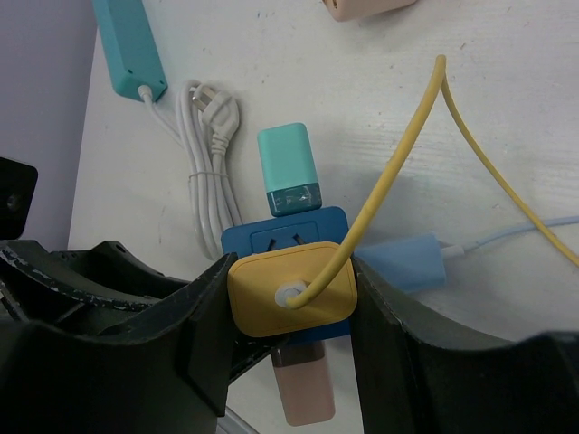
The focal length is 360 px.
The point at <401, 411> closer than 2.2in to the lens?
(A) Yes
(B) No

(B)

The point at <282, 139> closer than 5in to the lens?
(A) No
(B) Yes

(A)

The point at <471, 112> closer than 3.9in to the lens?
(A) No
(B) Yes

(A)

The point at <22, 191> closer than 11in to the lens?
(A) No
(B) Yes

(B)

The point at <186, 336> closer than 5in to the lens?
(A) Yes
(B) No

(A)

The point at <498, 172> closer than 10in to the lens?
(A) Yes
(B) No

(A)

